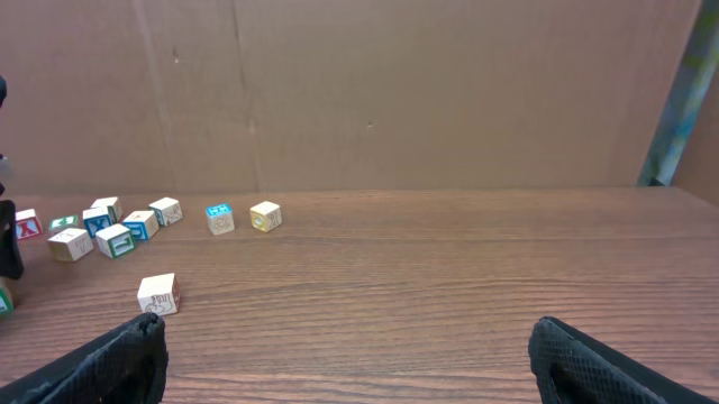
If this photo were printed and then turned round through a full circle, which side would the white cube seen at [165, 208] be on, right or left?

Left.

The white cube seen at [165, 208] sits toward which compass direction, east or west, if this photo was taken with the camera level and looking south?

East.

